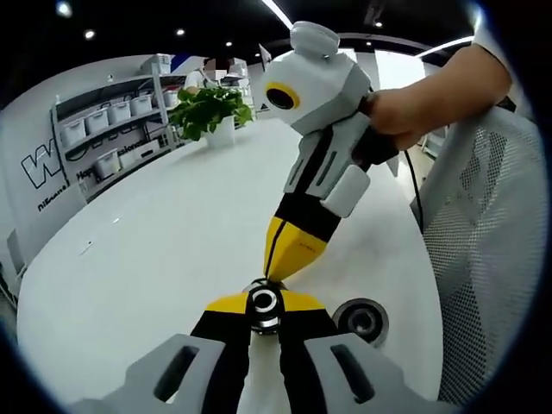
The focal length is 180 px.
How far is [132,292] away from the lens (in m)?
0.15

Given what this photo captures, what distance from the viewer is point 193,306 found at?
0.461 ft

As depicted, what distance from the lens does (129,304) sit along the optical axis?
0.14 m

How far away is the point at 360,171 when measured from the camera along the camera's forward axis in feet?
0.32

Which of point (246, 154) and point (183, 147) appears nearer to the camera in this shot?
point (246, 154)

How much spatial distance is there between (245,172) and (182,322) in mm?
338

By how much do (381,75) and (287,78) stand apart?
241.75 inches

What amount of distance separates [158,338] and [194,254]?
11.2 cm

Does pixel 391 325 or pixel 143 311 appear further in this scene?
pixel 143 311

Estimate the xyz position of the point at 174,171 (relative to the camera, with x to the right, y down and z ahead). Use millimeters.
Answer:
(-343, -137, 565)

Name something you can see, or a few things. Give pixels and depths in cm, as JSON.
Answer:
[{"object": "wheel", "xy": [263, 304], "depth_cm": 12.3}]

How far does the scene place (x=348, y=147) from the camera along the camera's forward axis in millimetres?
100

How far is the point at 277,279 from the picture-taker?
0.13 metres

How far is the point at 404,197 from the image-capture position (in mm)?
230

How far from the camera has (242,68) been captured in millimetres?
3450

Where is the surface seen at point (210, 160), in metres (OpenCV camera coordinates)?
(-0.209, -0.165, 0.569)

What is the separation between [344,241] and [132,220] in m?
0.40

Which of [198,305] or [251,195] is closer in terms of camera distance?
[198,305]
